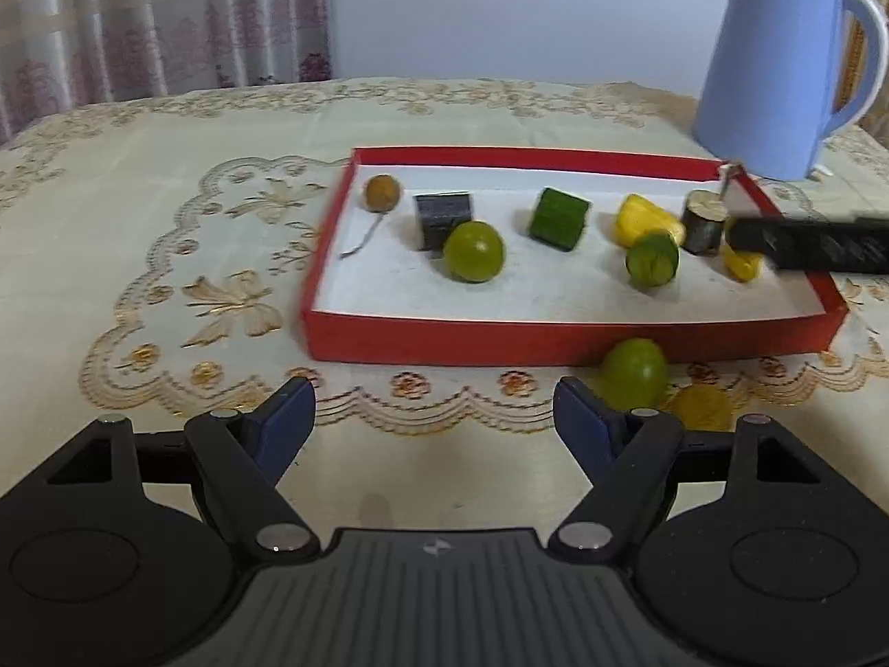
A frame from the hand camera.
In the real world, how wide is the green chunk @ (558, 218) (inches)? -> 1.3 inches
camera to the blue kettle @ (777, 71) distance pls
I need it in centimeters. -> 40.3 centimeters
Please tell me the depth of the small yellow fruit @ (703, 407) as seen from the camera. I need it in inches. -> 8.0 inches
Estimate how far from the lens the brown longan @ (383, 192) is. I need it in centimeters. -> 35.4 centimeters
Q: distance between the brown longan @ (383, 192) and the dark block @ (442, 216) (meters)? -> 0.068 meters
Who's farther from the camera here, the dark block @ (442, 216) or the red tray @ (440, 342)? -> The dark block
